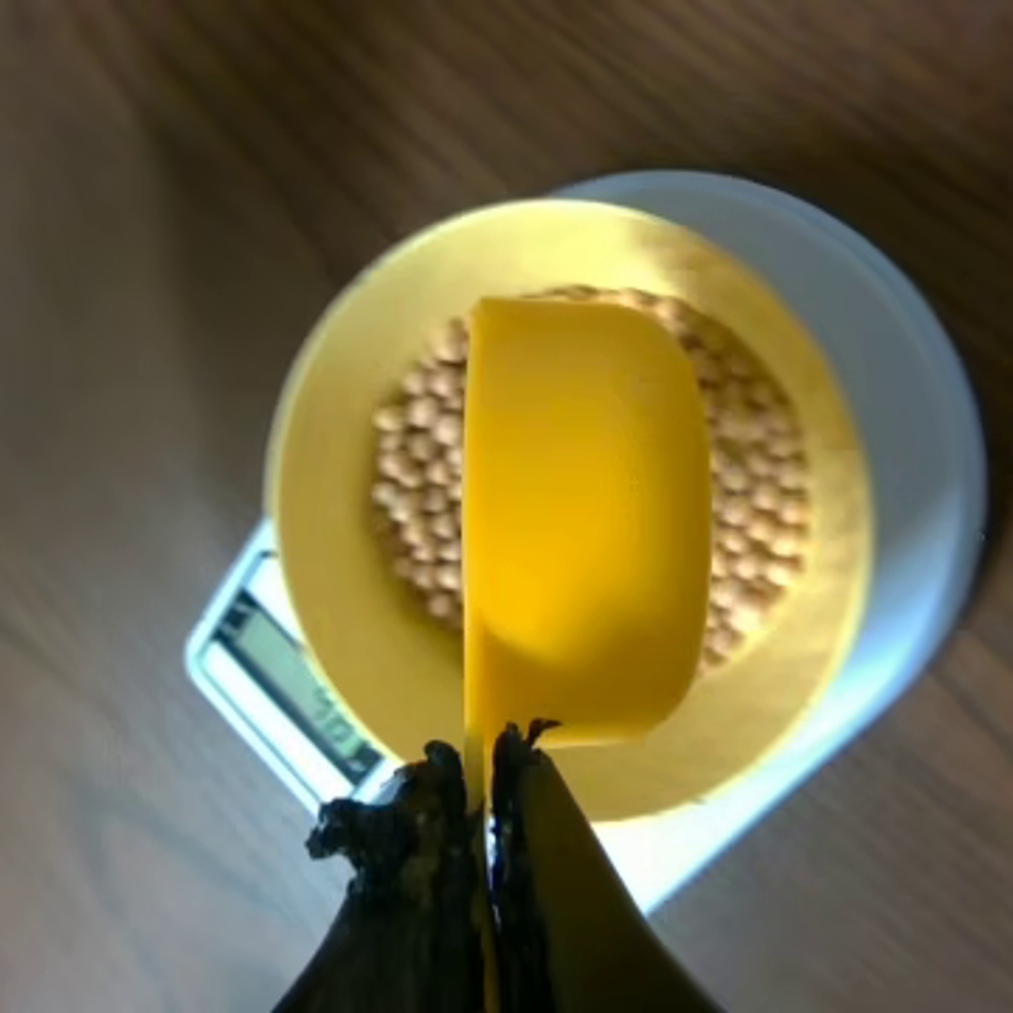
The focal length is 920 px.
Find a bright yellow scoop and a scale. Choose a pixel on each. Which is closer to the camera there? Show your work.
Bright yellow scoop: at (589, 476), depth ~ 11.4 cm
Scale: at (839, 282), depth ~ 18.4 cm
Comparison: 11.4 < 18.4
Answer: bright yellow scoop
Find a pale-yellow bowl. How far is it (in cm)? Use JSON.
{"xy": [521, 249], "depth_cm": 18.1}
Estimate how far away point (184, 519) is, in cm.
31.0
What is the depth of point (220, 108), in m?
0.288
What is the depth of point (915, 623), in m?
0.190
